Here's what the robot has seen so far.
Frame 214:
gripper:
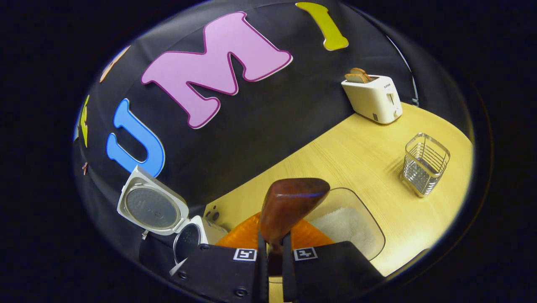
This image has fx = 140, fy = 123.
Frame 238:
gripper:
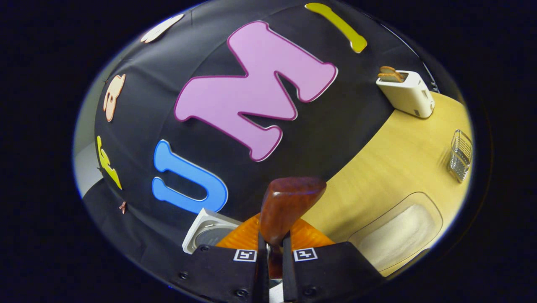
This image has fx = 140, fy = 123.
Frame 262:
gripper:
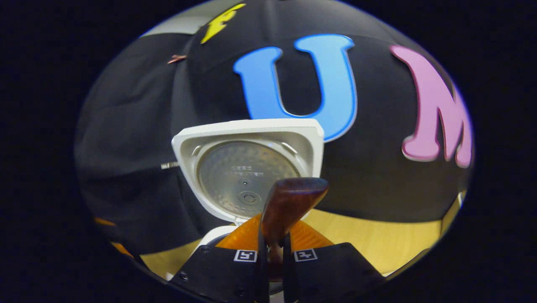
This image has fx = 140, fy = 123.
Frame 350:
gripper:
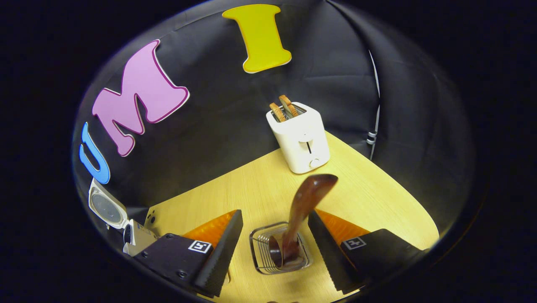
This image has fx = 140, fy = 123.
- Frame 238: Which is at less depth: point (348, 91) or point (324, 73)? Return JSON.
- {"value": "point (324, 73)"}
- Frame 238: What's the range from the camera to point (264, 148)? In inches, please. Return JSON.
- {"value_in": 13.8}
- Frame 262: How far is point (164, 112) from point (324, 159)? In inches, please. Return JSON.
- {"value_in": 23.0}
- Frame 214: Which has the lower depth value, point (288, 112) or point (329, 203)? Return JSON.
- {"value": "point (329, 203)"}
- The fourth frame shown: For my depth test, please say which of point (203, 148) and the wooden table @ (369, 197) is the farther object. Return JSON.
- {"value": "point (203, 148)"}
